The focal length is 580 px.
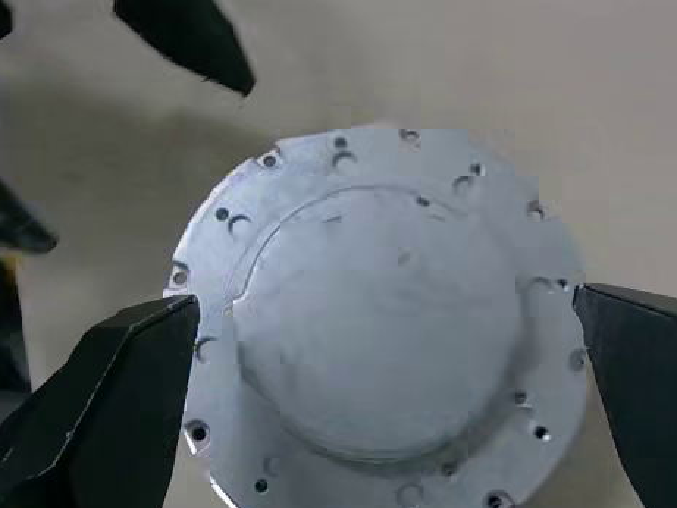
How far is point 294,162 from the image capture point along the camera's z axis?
5.07 inches

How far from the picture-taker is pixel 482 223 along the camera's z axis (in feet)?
0.40

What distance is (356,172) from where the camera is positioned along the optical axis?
12.5cm

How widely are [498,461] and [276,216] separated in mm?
65

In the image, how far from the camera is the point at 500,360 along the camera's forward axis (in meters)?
0.11

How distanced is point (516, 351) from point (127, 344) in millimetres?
75

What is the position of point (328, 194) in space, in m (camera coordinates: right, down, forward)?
(-0.002, -0.013, 0.123)

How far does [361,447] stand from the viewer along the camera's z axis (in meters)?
0.11

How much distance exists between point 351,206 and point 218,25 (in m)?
0.08

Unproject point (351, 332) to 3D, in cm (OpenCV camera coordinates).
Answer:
(0.2, 1.5, 11.2)

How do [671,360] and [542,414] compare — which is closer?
[671,360]

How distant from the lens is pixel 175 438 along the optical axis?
0.09 meters

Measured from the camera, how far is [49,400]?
64mm

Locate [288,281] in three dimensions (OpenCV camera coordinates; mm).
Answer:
(-10, 5, 117)

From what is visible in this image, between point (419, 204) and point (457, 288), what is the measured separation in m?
0.02

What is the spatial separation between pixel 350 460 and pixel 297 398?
0.01 meters

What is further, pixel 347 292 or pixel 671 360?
pixel 347 292

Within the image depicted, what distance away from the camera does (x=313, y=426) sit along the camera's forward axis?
0.349ft

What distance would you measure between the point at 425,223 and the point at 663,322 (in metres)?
0.05

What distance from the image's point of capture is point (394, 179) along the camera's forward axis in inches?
4.88

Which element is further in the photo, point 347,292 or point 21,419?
point 347,292
